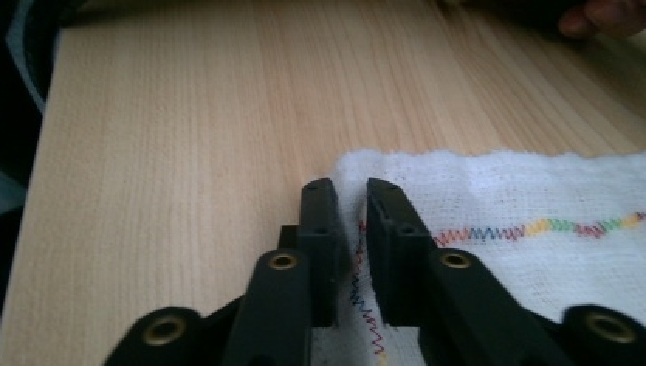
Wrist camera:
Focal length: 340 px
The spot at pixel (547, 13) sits 0.172 meters from the camera.
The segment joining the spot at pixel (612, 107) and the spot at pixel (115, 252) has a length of 0.211 meters.
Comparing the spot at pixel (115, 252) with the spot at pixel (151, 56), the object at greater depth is the spot at pixel (151, 56).
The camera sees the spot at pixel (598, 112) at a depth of 0.152 meters.
